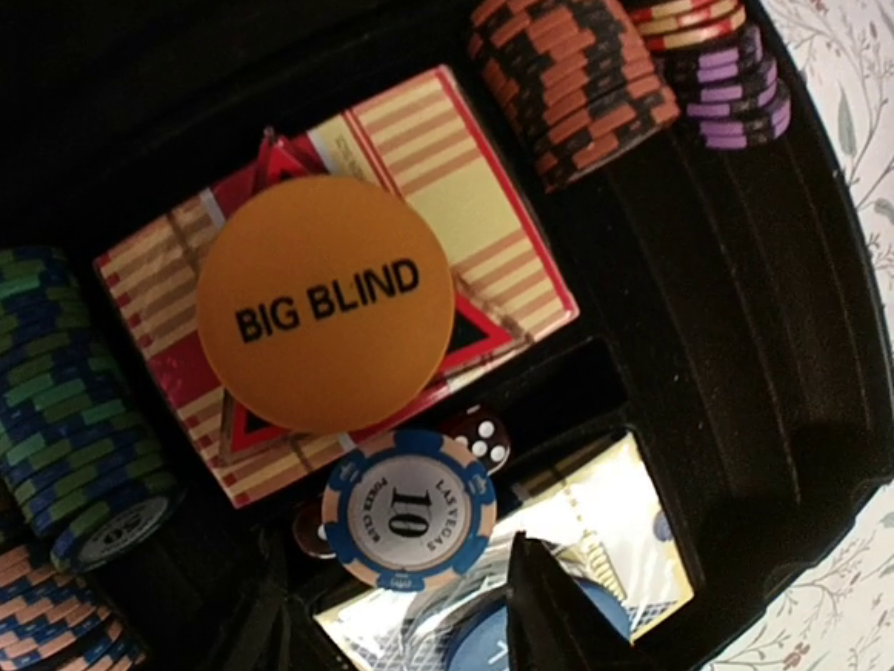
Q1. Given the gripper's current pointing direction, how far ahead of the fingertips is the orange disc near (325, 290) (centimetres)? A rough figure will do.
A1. That'd be 2 cm.

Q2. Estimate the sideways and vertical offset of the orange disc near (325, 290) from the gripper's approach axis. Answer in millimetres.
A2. You'd move 13 mm to the left and 48 mm up.

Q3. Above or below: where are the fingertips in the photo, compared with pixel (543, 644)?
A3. In the photo, the fingertips are above pixel (543, 644).

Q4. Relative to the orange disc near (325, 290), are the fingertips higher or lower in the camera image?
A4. The fingertips are lower in the camera image.

